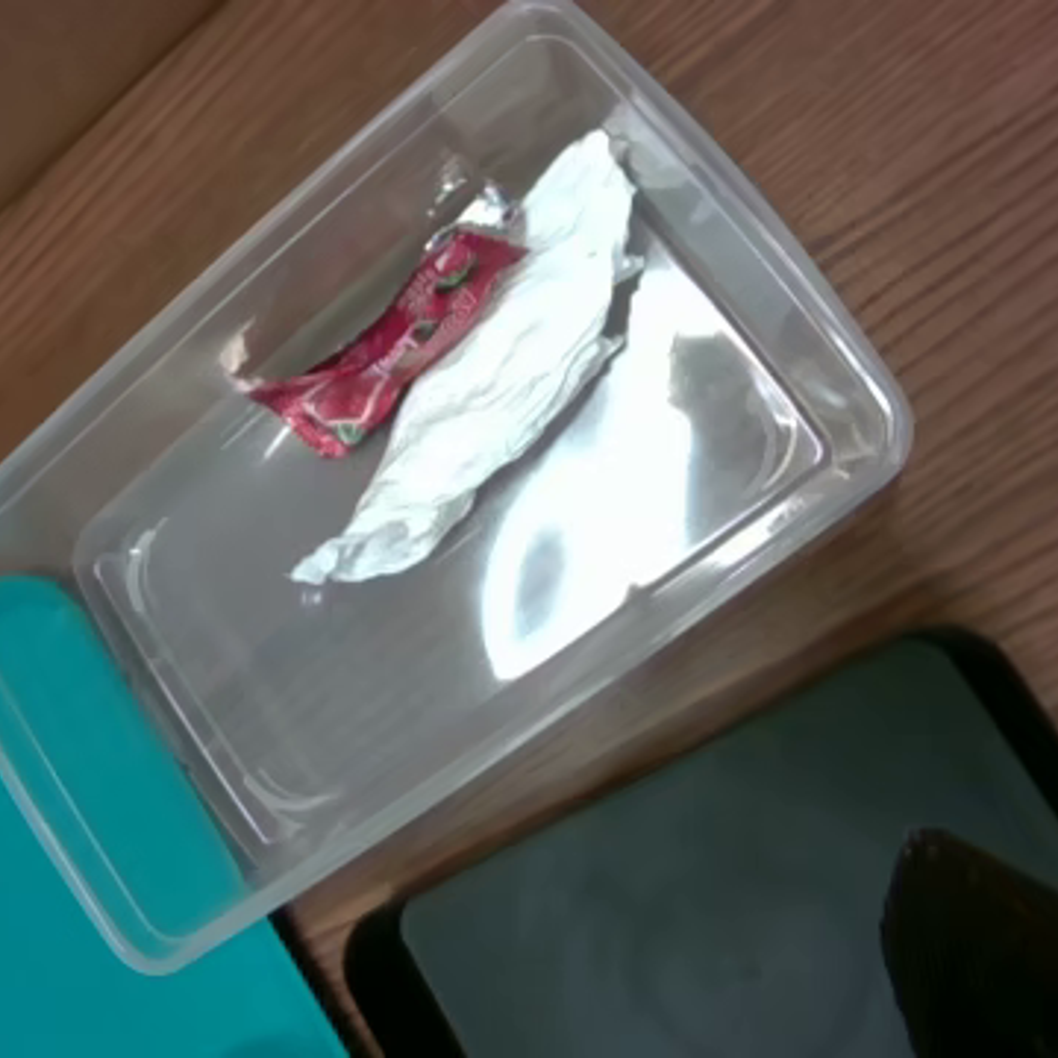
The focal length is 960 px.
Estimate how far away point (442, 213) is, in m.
0.389
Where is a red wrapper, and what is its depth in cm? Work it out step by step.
Pixel: (330, 401)
Edge pixels: (292, 426), (510, 242)
Apparent size = √((510 − 292)² + (426 − 242)²) = 285 px
Physical size ≈ 11.5 cm
Distance from the camera = focal length × physical size ÷ apparent size = 960 × 11.5 ÷ 285 = 38.7 cm
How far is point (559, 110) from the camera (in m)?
0.354
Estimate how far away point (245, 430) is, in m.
0.431
